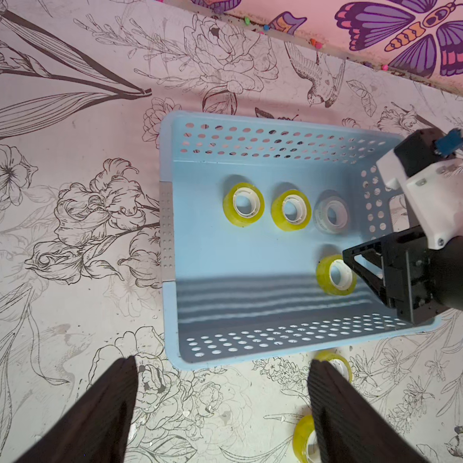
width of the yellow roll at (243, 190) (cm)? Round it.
It's about 5 centimetres across.
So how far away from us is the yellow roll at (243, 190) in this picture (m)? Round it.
Approximately 0.32 metres.
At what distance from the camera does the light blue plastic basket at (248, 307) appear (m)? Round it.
Maybe 0.31 metres.
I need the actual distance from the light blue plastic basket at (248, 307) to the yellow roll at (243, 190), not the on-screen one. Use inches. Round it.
~5 inches
